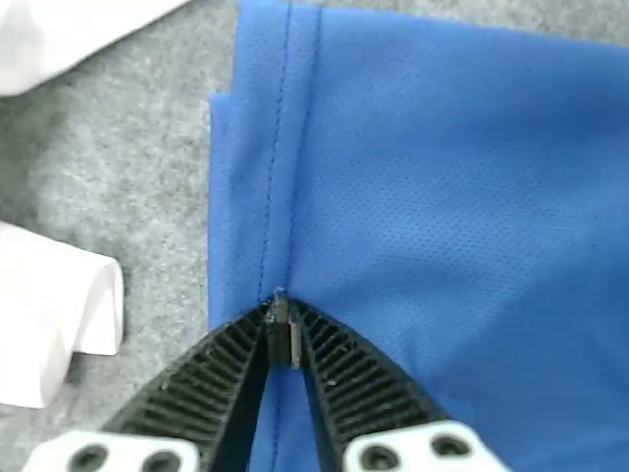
[INFO] the point at (165, 28) camera distance: 0.119 metres
[INFO] camera depth of the point at (284, 447): 0.131 metres
[INFO] camera depth of the point at (424, 206): 0.125 metres
[INFO] how much farther the point at (272, 394) is than the point at (223, 458): 0.048 metres
[INFO] the point at (303, 410) distance to camera: 0.129 metres
[INFO] viewer distance to the point at (190, 226): 0.125 metres
[INFO] real distance the point at (284, 447) to the point at (272, 394): 0.017 metres
